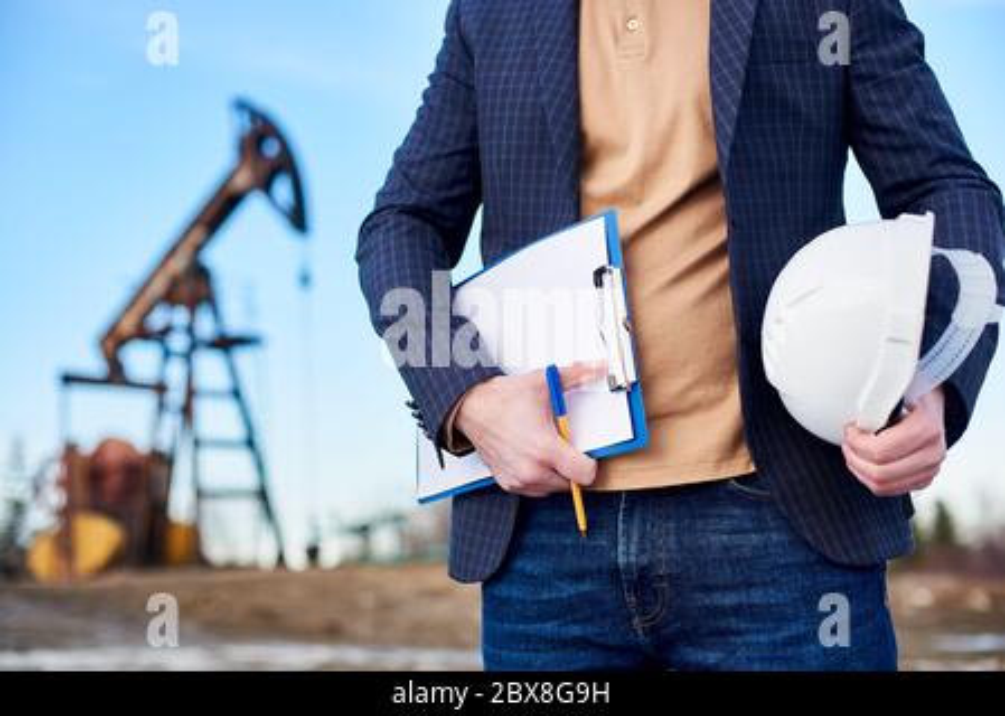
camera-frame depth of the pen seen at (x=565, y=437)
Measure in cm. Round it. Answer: 171cm
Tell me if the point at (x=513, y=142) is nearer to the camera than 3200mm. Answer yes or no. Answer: yes
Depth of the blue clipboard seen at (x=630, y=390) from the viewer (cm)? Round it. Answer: 171cm
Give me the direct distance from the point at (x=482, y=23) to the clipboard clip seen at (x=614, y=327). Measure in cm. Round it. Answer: 39cm
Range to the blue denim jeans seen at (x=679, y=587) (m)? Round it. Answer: 1.73m
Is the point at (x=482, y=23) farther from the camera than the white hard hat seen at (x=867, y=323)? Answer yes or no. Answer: yes
